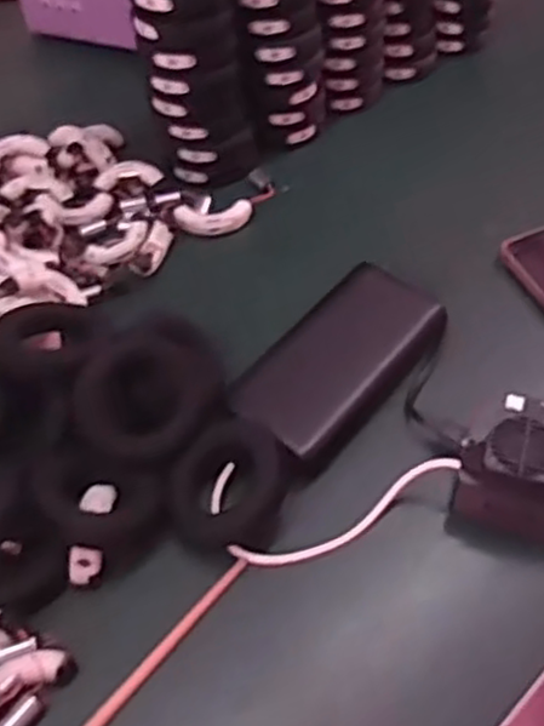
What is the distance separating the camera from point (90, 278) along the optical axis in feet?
1.985

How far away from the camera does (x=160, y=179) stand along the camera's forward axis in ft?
2.179

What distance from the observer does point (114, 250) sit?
24.39 inches

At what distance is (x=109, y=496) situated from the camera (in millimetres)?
487

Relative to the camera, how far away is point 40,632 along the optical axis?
1.488 ft

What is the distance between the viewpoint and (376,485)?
519 millimetres

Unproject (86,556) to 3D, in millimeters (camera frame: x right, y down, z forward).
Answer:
(-97, 101, 471)

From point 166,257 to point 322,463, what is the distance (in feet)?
0.676

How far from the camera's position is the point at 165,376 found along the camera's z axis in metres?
0.497

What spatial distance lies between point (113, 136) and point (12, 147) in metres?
0.080

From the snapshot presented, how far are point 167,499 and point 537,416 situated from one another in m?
0.221

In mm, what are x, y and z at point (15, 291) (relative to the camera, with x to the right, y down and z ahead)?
(-165, -48, 562)

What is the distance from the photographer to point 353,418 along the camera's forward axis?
1.737 feet

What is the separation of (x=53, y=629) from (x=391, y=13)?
548 millimetres

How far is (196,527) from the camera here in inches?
19.37

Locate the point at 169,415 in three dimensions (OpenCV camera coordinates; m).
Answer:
(-0.057, 0.028, 0.493)

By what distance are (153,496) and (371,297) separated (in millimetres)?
203

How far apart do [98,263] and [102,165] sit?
112 mm
